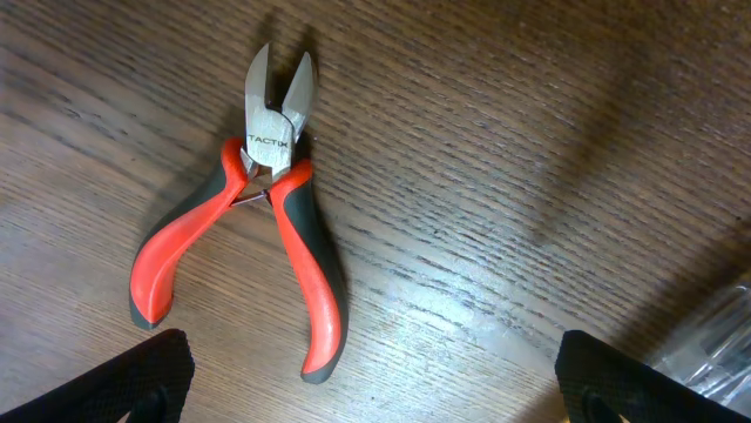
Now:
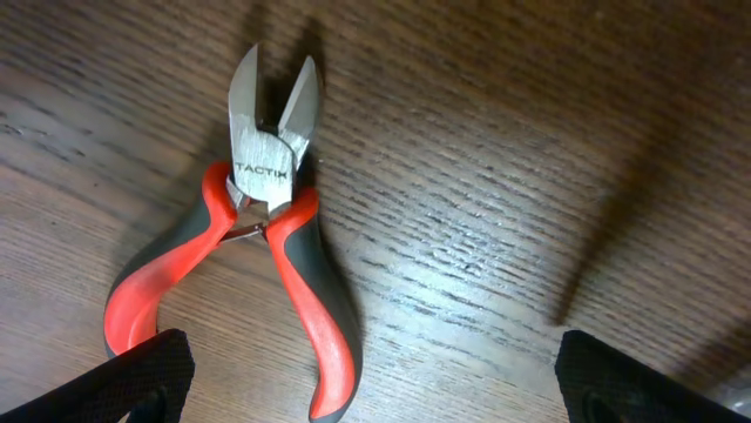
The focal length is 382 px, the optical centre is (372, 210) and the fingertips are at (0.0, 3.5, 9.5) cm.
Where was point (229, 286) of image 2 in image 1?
[236, 251]
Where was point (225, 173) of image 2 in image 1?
[240, 144]
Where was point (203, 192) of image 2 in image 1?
[222, 158]
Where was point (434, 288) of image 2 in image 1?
[409, 252]
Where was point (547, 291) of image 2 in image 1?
[503, 255]
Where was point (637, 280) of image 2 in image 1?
[577, 244]
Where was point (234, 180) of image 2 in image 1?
[246, 149]
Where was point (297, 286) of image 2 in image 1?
[293, 241]
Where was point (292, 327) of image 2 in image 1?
[289, 290]
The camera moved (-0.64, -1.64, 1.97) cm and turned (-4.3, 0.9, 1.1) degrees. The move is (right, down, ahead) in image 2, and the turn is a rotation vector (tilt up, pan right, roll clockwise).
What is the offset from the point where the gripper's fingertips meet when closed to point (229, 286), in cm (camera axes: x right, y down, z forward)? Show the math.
In image 1: (236, 251)
Lens distortion: small
With the camera's turn undone = (236, 251) rotated by (4.3, -0.9, -1.1) degrees = (231, 225)
Shift in y = 225 - 286 = -61 px
Pixels from centre = 225 - 210 = 15 px
Depth = (focal length * move down - pixels from centre * move ahead) / shift = (382 * (-1.64) - 15 * 1.97) / (-61) = (-626.48 - 29.55) / (-61) = -656.03 / (-61) = 10.8 cm
Right of the camera = (x - centre x) * depth / focal length = (229 - 372) * 10.8 / 382 = -4.0 cm
Down from the camera = (y - centre y) * depth / focal length = (286 - 210) * 10.8 / 382 = 2.1 cm
From the fingertips = (right, down, depth) - fingertips = (-4.0, 2.1, 10.8) - (0.0, 3.5, 9.5) = (-4.0, -1.4, 1.3) cm
Between the fingers? no
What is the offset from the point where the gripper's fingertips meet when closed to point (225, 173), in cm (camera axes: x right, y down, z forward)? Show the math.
In image 1: (240, 144)
Lens distortion: small
With the camera's turn undone = (240, 144) rotated by (4.3, -0.9, -1.1) degrees = (230, 116)
Shift in y = 116 - 173 = -57 px
Pixels from centre = 116 - 210 = -94 px
Depth = (focal length * move down - pixels from centre * move ahead) / shift = (382 * (-1.64) - (-94) * 1.97) / (-57) = (-626.48 - (-185.18)) / (-57) = -441.3 / (-57) = 7.7 cm
Right of the camera = (x - centre x) * depth / focal length = (225 - 372) * 7.7 / 382 = -3.0 cm
Down from the camera = (y - centre y) * depth / focal length = (173 - 210) * 7.7 / 382 = -0.7 cm
From the fingertips = (right, down, depth) - fingertips = (-3.0, -0.7, 7.7) - (0.0, 3.5, 9.5) = (-3.0, -4.2, -1.8) cm
Between the fingers? no
